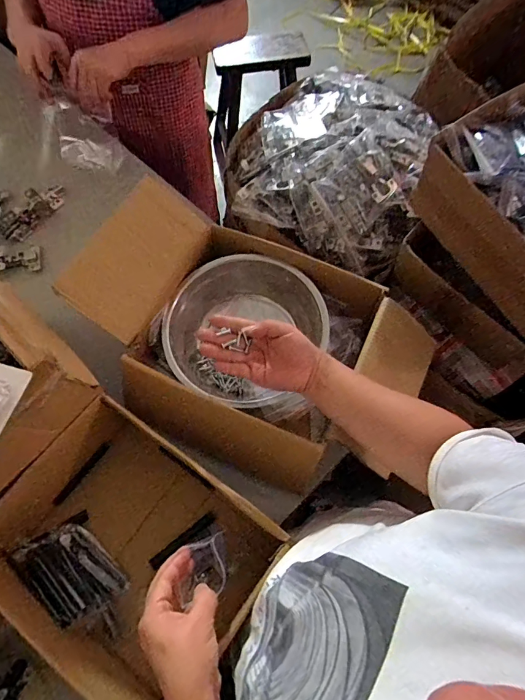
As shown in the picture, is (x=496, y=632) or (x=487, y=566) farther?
(x=487, y=566)

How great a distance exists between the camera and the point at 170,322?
648 mm

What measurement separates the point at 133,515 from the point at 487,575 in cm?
49.8

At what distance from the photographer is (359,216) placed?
2.402 ft

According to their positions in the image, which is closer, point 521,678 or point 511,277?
point 521,678

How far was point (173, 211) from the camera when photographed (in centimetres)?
63.0

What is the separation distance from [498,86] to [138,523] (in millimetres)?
1041

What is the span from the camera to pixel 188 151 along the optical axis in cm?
110.2

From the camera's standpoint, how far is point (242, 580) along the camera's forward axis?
57.6 centimetres

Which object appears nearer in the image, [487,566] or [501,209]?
[487,566]

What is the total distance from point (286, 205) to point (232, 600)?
25.58 inches

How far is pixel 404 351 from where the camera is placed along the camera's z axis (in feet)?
2.096

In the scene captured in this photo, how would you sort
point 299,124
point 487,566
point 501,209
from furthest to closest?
1. point 299,124
2. point 501,209
3. point 487,566

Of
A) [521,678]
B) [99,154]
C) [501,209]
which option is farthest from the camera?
[99,154]

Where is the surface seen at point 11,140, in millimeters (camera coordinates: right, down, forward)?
(-554, -465, 920)

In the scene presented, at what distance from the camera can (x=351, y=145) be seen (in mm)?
738

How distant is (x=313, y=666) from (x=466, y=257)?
0.607 m

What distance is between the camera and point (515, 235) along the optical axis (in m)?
0.548

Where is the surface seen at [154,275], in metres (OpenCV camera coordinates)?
(-0.165, -0.114, 0.637)

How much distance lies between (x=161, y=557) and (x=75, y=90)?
0.855 meters

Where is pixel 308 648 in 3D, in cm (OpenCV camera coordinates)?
(3.4, 22.0, 30.7)

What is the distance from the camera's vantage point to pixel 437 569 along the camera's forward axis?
0.277m

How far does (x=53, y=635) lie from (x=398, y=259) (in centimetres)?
73.9
